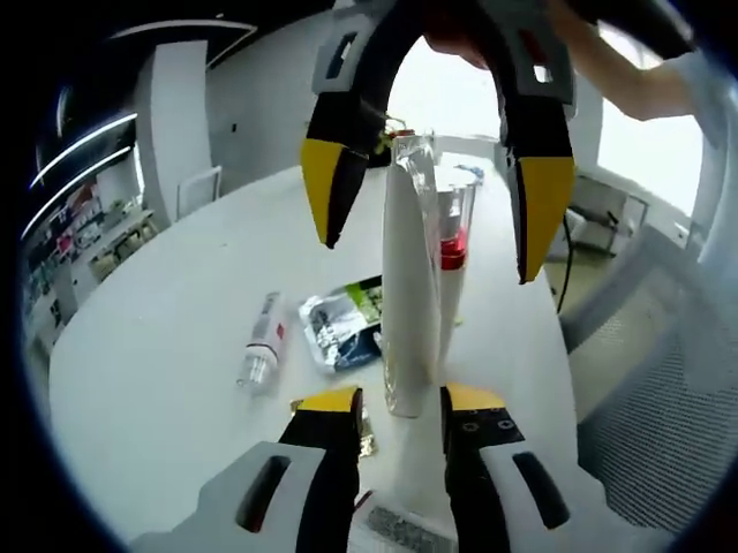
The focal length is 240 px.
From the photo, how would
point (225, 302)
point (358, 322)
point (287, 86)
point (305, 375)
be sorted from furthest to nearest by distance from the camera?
point (287, 86) → point (225, 302) → point (358, 322) → point (305, 375)

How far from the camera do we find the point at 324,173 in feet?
0.29

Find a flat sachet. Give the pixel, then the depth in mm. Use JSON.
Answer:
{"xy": [344, 325], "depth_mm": 252}

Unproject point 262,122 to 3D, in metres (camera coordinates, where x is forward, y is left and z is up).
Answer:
(1.940, 1.426, 1.750)

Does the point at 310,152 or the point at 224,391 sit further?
the point at 224,391

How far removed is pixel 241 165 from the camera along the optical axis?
88.66 inches

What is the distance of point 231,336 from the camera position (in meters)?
0.24

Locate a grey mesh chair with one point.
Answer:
(659,392)

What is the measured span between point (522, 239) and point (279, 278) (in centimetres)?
33.2

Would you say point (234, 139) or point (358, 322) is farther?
point (234, 139)

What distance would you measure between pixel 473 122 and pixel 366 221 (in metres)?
1.96

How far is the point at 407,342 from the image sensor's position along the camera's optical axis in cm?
9.4

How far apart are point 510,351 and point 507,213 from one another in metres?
0.43

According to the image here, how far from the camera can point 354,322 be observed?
0.26m

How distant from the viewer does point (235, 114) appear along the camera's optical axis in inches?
73.47

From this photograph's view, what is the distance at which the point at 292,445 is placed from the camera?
6.1cm

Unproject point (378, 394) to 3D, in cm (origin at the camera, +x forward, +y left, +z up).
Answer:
(19.3, 1.3, -9.4)

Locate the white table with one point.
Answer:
(149,380)

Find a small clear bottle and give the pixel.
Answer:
(264, 347)

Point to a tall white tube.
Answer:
(408, 288)

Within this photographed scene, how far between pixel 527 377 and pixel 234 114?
3.30 m

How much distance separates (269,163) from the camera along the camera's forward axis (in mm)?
2229
